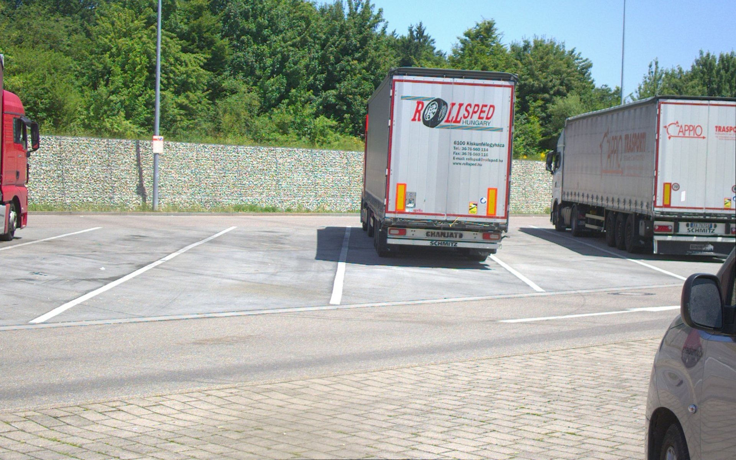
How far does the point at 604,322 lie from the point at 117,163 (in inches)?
1315

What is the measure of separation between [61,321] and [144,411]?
7802 mm

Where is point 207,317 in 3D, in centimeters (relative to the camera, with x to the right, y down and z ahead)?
(-203, 118, 1683)

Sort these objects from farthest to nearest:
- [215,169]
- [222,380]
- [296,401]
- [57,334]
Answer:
[215,169] → [57,334] → [222,380] → [296,401]

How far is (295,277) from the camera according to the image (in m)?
23.0

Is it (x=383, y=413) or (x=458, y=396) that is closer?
(x=383, y=413)

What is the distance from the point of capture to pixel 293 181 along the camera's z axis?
53231 mm

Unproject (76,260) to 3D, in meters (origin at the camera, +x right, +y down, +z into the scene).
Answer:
(-5.45, 0.65, 24.78)

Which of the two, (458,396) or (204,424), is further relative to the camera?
(458,396)

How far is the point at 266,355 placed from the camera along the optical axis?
12521mm

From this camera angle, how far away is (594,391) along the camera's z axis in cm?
977

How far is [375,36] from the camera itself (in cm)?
6112

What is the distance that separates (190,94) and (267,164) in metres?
4.26

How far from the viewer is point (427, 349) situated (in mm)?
13170

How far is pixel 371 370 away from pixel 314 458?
423 cm

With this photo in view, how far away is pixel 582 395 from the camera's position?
9.55 meters

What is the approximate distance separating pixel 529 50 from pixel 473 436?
66.9m

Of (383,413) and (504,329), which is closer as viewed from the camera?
(383,413)

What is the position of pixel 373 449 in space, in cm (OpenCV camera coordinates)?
(4, 127, 747)

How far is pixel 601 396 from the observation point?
955 centimetres

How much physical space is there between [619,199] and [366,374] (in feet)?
93.3

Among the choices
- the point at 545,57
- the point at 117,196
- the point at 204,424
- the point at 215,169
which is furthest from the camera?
the point at 545,57

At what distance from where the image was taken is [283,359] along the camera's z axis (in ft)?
40.0
